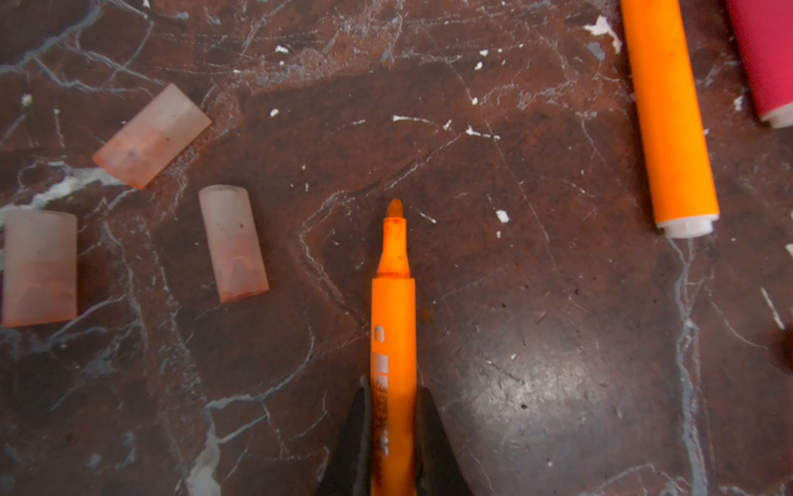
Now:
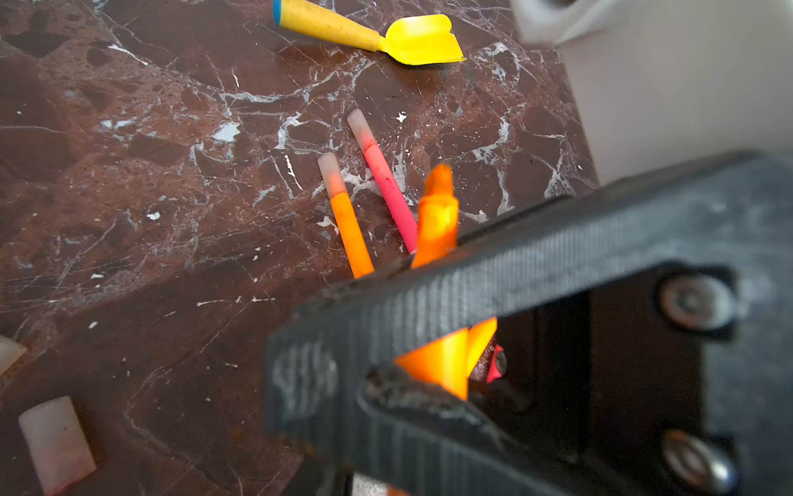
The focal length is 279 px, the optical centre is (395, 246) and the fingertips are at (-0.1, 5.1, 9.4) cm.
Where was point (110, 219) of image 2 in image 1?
out of view
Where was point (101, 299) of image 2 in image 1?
[284, 81]
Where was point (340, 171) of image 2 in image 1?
out of view
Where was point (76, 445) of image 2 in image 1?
[251, 252]
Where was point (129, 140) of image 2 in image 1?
out of view
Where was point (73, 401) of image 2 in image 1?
[250, 200]
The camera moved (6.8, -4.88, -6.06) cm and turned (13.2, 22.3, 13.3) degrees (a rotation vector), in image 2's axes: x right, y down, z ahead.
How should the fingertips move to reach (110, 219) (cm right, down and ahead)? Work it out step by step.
Same point in image 1: out of view, so can't triangulate
Depth ≈ 17.0 cm
Right of the camera = (x - centre x) · depth / focal length = (110 - 395) · 17.0 / 279 = -17.4 cm
Down from the camera = (y - centre y) · depth / focal length = (219 - 246) · 17.0 / 279 = -1.6 cm
From the fingertips = (right, down, depth) - fingertips = (-17.4, -1.6, 17.0) - (-0.1, 5.1, 9.4) = (-17.3, -6.7, 7.6) cm
Would the fingertips close on that exact spot? no
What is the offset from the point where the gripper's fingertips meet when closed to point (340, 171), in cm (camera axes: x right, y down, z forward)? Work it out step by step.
Same point in image 1: out of view, so can't triangulate
Depth ≈ 22.6 cm
Right of the camera ≈ -4.4 cm
Down from the camera ≈ -5.7 cm
From the fingertips = (right, down, depth) - fingertips = (-4.4, -5.7, 22.6) - (-0.1, 5.1, 9.4) = (-4.3, -10.8, 13.2) cm
Would the fingertips close on that exact spot? no
